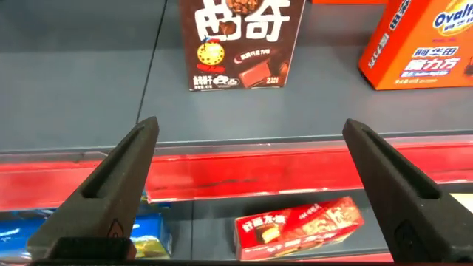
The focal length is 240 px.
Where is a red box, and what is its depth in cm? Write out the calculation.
Position in the image: (300, 226)
Edge pixels: (236, 242), (361, 217)
Size in pixels = √((361 - 236)² + (242 - 217)²) = 127 px
True size ≈ 23.8 cm
Distance from the camera = focal length × true size / size in pixels = 240 × 23.8 / 127 = 45.0 cm
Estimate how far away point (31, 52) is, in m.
0.25
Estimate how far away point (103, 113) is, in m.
0.20
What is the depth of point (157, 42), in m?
0.27
